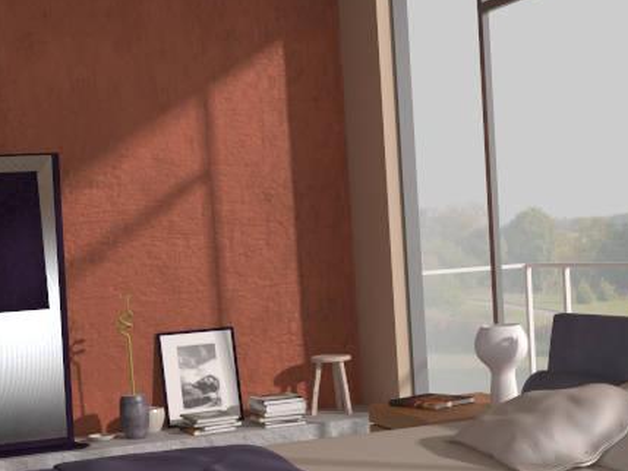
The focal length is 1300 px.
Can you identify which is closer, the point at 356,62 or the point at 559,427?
the point at 559,427

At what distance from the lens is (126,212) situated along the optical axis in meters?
7.52

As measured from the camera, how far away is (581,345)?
16.1ft

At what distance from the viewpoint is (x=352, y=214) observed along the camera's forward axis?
26.2ft

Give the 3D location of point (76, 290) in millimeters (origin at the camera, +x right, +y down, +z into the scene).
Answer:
(-1346, 315, 7407)

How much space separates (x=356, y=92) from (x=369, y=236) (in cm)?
85

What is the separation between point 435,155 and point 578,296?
12.4 feet

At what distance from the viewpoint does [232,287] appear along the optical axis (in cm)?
772

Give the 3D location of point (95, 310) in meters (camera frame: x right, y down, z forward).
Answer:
(-1.25, 0.43, 7.44)

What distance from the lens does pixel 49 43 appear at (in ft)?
24.3

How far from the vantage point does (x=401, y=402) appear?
5.56 meters

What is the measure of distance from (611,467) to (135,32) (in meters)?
4.58

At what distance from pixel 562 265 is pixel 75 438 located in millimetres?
2930

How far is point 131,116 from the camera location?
7539 millimetres

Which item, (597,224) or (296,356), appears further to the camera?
(597,224)

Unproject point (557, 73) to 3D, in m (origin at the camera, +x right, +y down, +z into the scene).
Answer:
(4.43, -2.93, 23.93)

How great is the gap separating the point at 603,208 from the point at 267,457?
20.1m

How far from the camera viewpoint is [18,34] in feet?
24.1

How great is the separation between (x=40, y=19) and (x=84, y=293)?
153 cm

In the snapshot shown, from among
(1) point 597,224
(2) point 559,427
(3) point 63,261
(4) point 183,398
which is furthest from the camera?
(1) point 597,224

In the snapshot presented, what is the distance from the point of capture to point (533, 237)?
79.2 feet

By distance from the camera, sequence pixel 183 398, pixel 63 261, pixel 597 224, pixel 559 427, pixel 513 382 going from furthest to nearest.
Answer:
pixel 597 224
pixel 183 398
pixel 63 261
pixel 513 382
pixel 559 427

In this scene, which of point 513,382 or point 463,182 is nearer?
point 513,382
